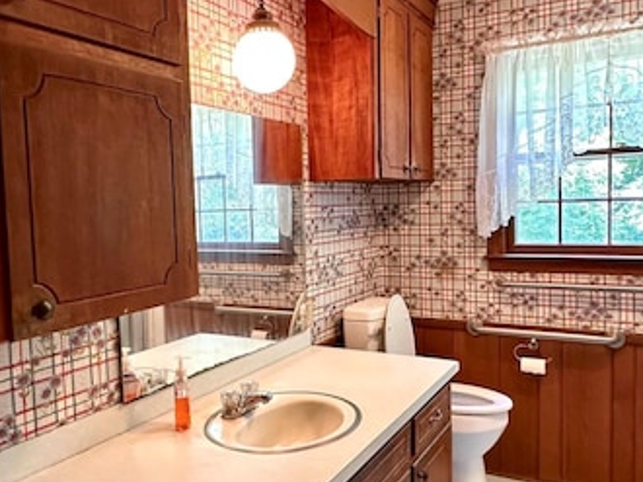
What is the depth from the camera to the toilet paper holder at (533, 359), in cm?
279.3
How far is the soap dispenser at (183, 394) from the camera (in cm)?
158.9
